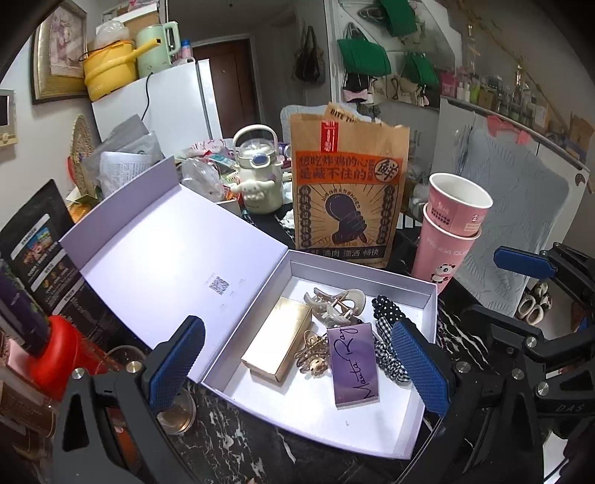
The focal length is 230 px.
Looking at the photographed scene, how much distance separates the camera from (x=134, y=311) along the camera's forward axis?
0.680 ft

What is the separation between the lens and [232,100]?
2.96 meters

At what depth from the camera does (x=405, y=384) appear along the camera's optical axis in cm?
22.0

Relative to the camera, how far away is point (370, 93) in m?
1.49

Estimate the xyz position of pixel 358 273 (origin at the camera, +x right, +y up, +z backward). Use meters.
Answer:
(0.086, -0.030, -0.310)

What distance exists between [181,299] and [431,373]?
253mm

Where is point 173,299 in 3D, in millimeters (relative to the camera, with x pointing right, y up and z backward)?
(-143, -55, -234)

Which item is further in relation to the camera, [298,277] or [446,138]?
[446,138]

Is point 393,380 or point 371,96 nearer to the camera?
point 393,380

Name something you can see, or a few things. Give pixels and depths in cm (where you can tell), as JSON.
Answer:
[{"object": "gold box", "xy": [277, 344], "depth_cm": 24.3}, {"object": "black marble desk", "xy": [260, 451]}, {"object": "paper bag", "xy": [348, 201], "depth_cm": 29.3}, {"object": "open lilac box", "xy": [431, 317], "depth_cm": 24.2}, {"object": "purple card box", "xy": [354, 365], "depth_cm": 22.1}]

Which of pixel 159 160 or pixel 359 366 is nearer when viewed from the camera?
pixel 359 366

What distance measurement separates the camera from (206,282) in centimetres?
26.1

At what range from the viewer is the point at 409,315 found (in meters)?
0.29

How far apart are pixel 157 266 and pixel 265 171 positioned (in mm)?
282

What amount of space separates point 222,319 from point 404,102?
7.818 ft

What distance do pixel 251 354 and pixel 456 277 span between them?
0.71m

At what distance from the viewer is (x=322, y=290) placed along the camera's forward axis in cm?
34.0

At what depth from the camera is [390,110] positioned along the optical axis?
1801 mm
